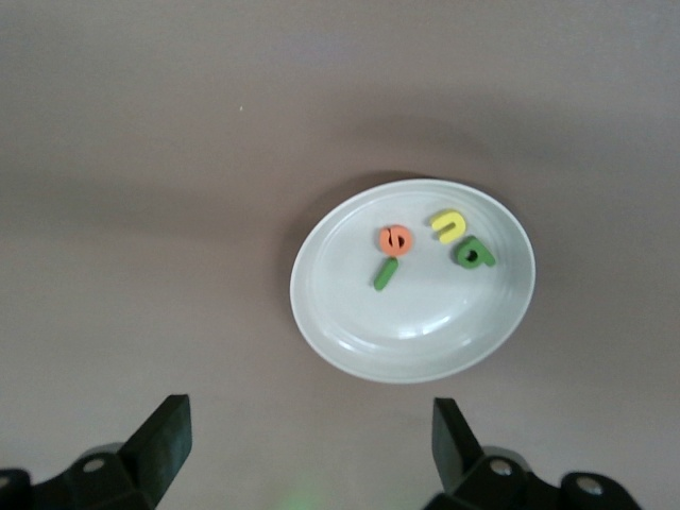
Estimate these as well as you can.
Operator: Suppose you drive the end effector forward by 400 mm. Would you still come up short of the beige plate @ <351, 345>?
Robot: No
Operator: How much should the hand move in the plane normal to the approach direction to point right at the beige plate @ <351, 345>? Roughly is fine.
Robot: Go 2 cm to the right and 5 cm down.
